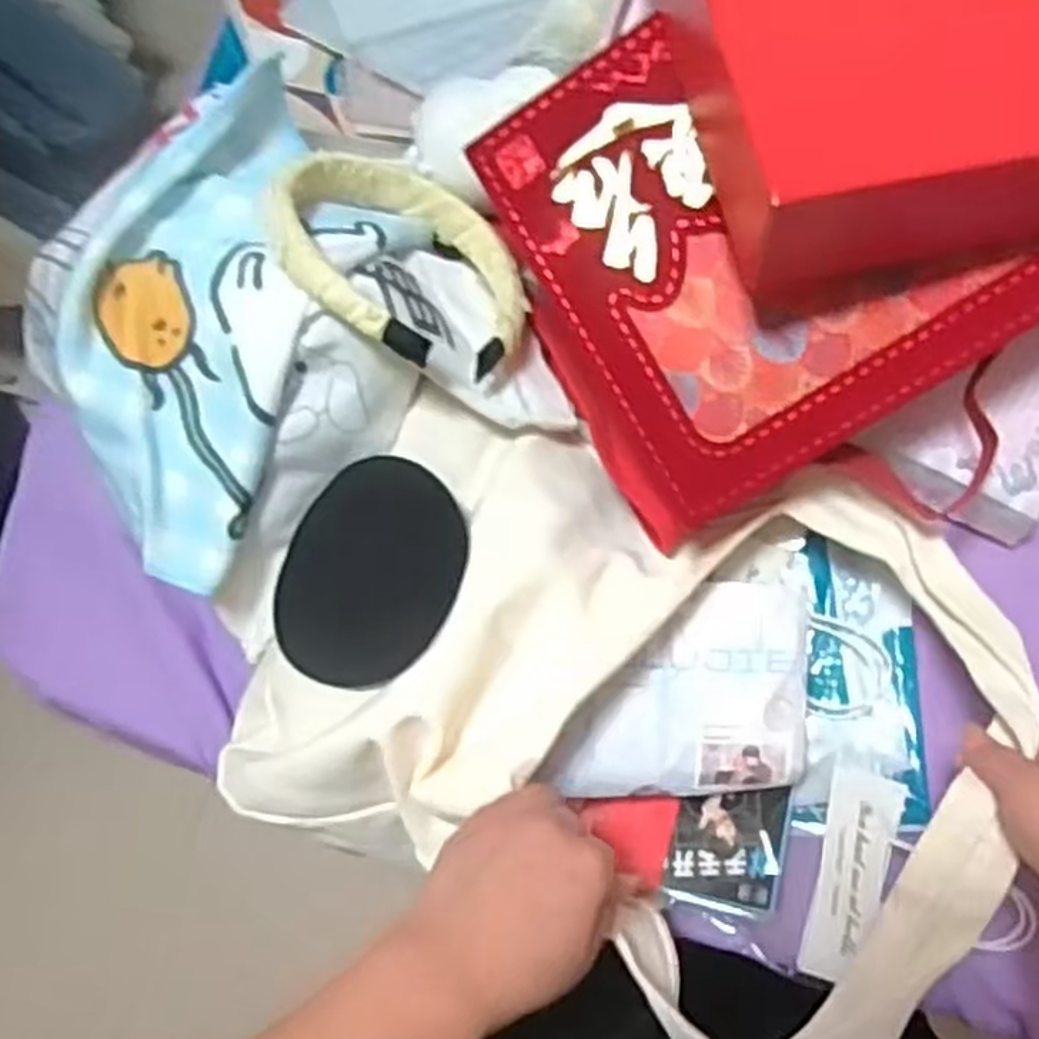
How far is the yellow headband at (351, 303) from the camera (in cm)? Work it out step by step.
Edges: (280, 184), (524, 346)
True span ≈ 16.3 cm
Span in the image = √((524 − 280)² + (346 − 184)²) = 293 px
Focal length ≈ 980 px
Depth = focal length × true span / span in the image = 980 × 16.3 / 293 = 54.5 cm
